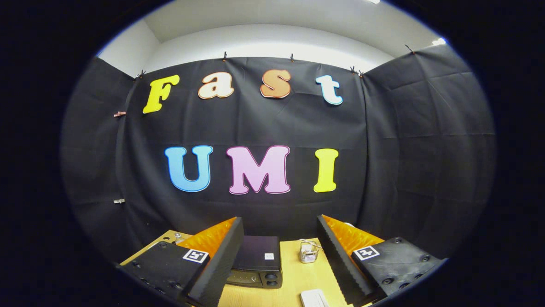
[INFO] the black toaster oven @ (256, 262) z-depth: 333 mm.
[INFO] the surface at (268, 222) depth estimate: 808 mm.
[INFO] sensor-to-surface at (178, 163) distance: 776 mm.
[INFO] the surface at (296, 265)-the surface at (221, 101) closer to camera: The surface at (296, 265).
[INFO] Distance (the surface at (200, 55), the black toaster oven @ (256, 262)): 1456 mm.
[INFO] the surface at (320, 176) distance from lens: 867 mm.
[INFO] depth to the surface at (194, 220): 762 mm.
